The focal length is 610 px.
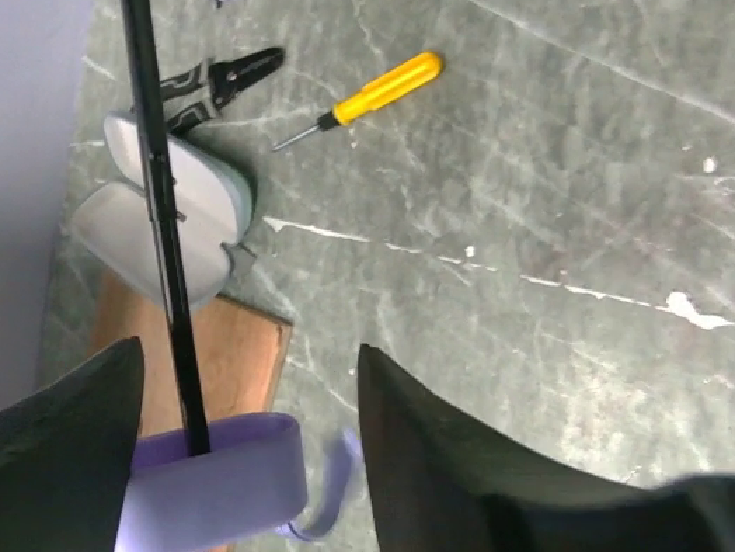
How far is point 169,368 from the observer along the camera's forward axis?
535 mm

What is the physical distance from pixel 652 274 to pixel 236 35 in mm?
374

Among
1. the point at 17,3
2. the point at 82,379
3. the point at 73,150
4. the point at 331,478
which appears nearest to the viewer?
the point at 82,379

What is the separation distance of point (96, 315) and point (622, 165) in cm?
48.1

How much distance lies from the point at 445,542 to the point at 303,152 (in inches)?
17.33

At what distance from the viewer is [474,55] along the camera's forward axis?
16.95 inches

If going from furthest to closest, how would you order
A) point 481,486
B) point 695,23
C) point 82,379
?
point 695,23 → point 82,379 → point 481,486

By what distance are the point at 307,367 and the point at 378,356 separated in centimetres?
36.0

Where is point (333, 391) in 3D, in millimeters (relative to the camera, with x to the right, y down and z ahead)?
(-28, 90, 477)

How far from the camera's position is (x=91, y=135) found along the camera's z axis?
598 mm

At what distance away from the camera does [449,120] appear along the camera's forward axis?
17.24 inches

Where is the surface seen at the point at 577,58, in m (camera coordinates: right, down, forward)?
(0.129, -0.136, 0.403)

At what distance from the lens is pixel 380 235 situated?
460 mm

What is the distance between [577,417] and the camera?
0.40 meters

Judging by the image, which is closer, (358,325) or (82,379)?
(82,379)

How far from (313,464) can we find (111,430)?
1.293ft

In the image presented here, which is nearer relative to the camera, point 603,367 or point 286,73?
point 603,367

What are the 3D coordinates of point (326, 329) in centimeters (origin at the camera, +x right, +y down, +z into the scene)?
(-3.4, 4.2, 48.0)

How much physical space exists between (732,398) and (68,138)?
24.32 inches

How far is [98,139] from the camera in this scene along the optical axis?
0.59 m

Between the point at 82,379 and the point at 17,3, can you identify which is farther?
the point at 17,3

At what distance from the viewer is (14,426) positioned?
84 millimetres

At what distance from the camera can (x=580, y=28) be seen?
402 mm
